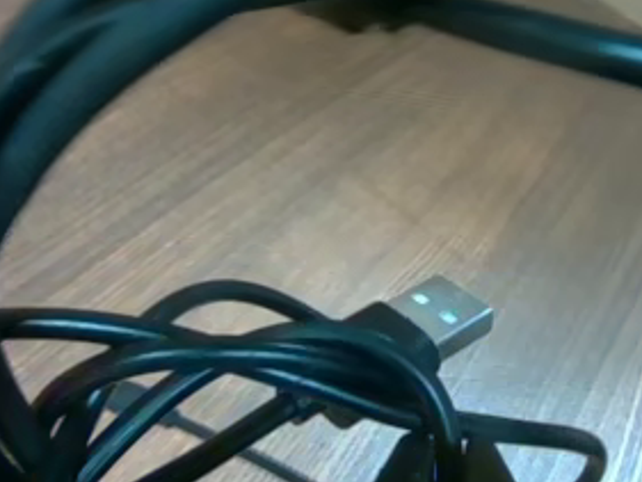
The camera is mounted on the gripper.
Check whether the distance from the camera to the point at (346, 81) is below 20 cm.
no
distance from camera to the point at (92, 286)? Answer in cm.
36.2
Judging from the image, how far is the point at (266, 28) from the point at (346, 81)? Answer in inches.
2.7
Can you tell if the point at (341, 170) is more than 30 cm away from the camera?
yes
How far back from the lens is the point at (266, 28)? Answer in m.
0.536
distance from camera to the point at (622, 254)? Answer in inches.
19.6
